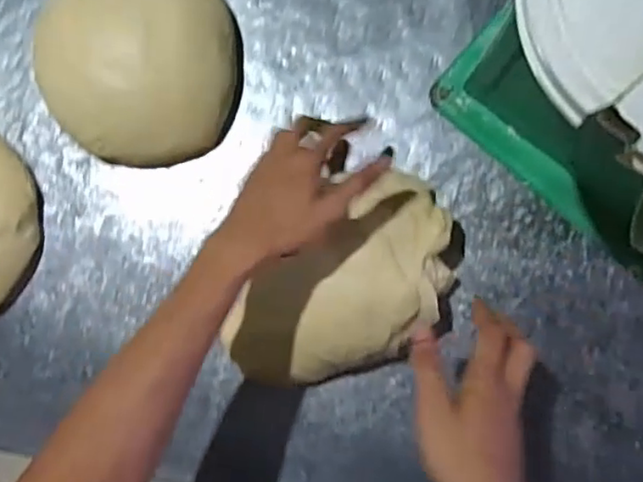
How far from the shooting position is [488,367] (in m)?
0.455

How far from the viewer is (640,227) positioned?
463 mm

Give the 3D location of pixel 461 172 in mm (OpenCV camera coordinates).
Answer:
(129, -64, 602)

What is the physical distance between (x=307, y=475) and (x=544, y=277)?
0.937ft

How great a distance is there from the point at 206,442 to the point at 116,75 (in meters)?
0.360

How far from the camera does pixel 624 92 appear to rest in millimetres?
330

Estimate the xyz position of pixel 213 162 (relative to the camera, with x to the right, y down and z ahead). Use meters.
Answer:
(-0.111, -0.079, 0.624)

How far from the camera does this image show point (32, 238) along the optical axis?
1.976 feet

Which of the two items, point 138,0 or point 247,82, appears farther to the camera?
point 247,82

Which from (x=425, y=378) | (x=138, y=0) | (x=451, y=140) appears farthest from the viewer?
(x=451, y=140)

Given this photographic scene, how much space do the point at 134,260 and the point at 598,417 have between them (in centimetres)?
45.8

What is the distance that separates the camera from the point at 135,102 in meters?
0.571

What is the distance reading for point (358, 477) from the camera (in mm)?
587

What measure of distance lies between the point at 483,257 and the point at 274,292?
19.9 cm

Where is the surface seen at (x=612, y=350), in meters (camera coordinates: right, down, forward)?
(0.259, 0.099, 0.593)

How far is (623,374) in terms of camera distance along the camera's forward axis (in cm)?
59.5

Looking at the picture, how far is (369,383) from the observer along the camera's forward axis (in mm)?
604

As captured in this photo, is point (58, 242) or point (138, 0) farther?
point (58, 242)

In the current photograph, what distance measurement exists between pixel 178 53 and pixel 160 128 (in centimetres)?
7.1

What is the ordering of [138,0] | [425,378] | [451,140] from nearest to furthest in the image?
[425,378] → [138,0] → [451,140]

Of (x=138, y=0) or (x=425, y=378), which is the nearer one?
(x=425, y=378)

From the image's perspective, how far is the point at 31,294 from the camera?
610 millimetres

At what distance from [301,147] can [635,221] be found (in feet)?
0.813
